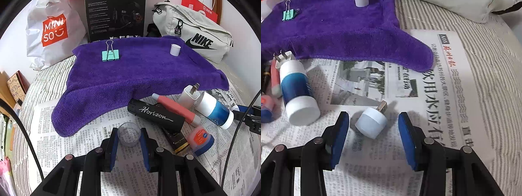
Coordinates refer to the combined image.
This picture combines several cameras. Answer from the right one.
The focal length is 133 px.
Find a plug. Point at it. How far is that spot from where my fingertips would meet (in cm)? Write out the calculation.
Where the fingertips would meet: pixel (374, 118), depth ≈ 12.9 cm
Plug: pixel (371, 122), depth ≈ 10.8 cm
Forward = object depth - fingertip depth = 10.8 - 12.9 = -2.1 cm
Right of the fingertips ≈ -0.3 cm
Down from the fingertips ≈ -0.2 cm
Total distance = sqrt(forward^2 + right^2 + down^2) = sqrt((-2.1)^2 + (-0.3)^2 + (-0.2)^2) = 2.1 cm
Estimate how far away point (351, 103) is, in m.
0.141
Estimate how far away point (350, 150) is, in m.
0.111
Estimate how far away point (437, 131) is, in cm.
11.3
